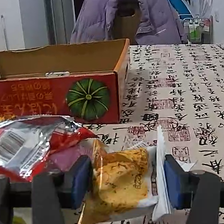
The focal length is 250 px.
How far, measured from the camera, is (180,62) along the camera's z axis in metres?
0.565

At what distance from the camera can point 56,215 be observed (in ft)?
0.221

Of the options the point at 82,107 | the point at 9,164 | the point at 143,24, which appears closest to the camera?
the point at 9,164

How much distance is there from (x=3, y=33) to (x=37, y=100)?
2.837 m

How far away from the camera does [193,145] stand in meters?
0.273

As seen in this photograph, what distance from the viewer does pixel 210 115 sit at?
33.0cm

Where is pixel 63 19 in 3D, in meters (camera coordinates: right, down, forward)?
(-0.854, -1.576, 4.105)

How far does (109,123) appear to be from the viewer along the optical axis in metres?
0.335

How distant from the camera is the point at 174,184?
103 mm

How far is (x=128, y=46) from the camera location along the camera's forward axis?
0.445 metres

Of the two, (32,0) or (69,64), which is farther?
(32,0)

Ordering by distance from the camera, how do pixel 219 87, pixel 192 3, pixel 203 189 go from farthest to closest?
pixel 192 3 → pixel 219 87 → pixel 203 189

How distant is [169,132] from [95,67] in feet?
0.912

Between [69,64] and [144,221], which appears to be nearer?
[144,221]

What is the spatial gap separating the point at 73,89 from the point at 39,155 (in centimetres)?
15.7

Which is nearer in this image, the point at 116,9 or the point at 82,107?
the point at 82,107

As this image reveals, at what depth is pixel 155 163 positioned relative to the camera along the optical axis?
0.412 ft

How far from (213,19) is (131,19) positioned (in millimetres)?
986

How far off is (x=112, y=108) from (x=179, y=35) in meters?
1.040

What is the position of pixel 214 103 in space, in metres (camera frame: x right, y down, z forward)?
(0.154, -0.012, 0.360)

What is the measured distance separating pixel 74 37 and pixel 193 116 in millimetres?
1127

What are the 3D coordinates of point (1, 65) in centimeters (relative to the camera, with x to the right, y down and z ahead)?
(-26.4, -10.8, 55.6)

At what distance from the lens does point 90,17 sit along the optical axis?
1253 mm
